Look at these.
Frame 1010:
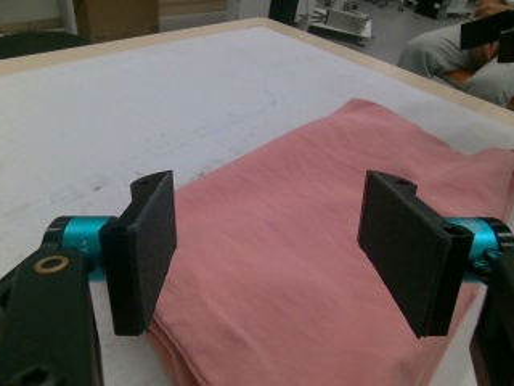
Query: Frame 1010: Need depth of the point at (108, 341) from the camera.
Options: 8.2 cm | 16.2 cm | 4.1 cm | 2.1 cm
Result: 16.2 cm
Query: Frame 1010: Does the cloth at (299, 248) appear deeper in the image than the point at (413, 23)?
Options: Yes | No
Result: No
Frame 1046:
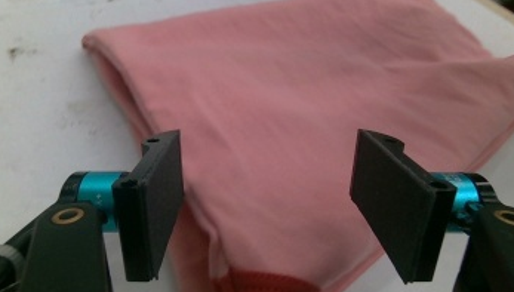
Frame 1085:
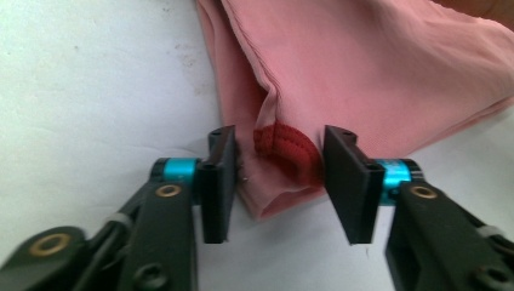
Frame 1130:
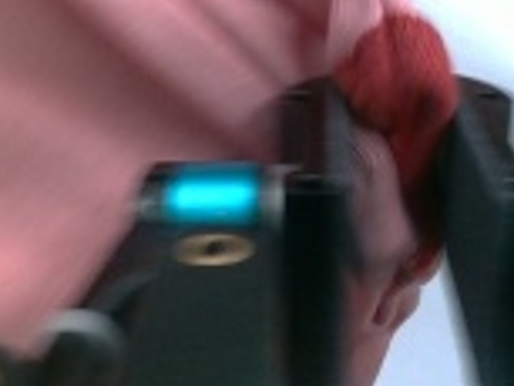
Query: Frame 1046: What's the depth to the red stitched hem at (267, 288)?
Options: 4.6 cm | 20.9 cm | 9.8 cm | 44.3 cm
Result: 9.8 cm
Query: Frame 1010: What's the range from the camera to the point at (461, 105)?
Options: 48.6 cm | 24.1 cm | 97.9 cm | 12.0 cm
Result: 48.6 cm
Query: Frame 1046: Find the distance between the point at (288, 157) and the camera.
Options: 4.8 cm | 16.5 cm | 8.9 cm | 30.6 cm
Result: 16.5 cm
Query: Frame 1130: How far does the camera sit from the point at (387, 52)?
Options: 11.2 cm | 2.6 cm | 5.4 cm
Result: 11.2 cm
